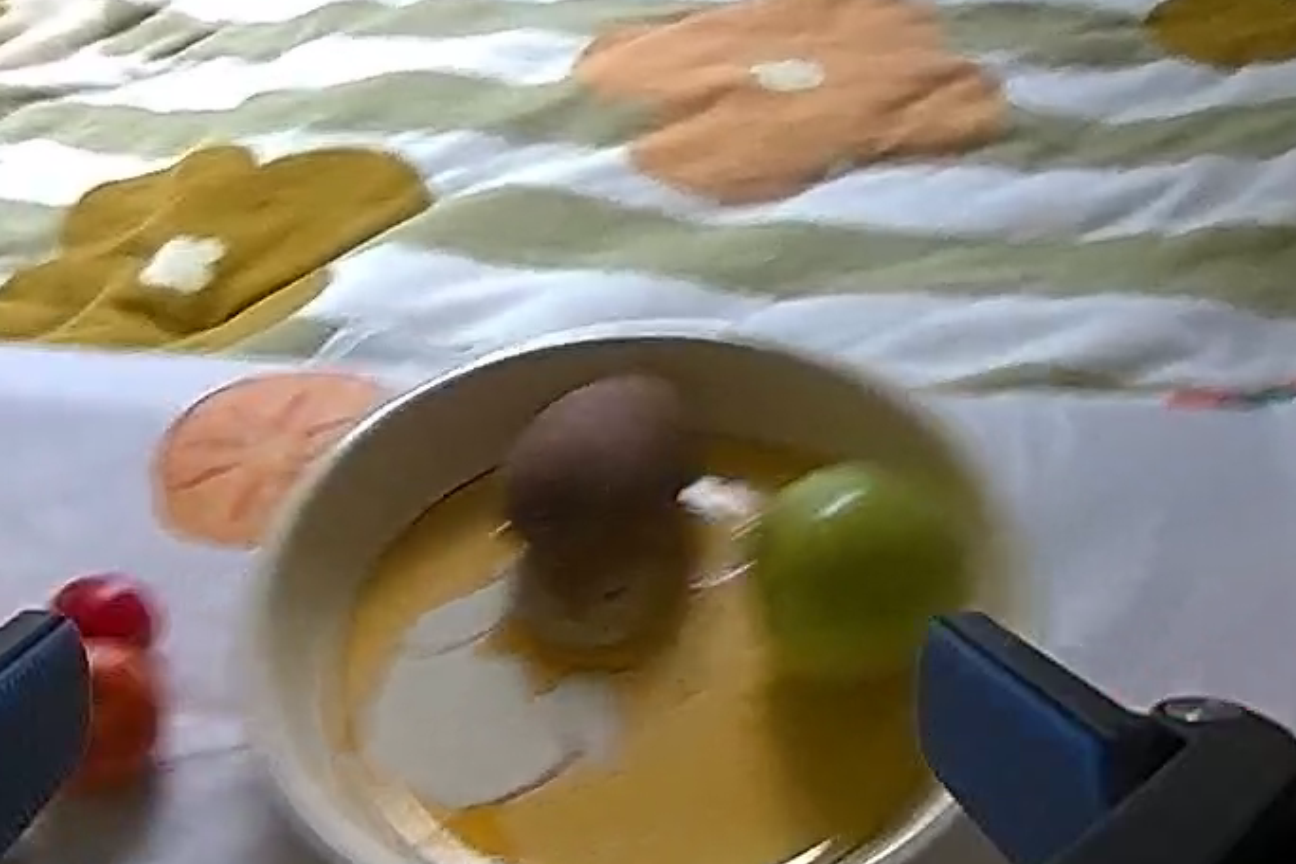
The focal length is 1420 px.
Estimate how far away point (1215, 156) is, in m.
0.791
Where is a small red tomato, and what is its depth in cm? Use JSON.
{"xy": [120, 614], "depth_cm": 38.0}
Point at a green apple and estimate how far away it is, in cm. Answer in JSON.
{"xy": [857, 554], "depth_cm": 32.0}
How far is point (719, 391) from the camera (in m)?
0.416
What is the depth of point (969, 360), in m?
0.695
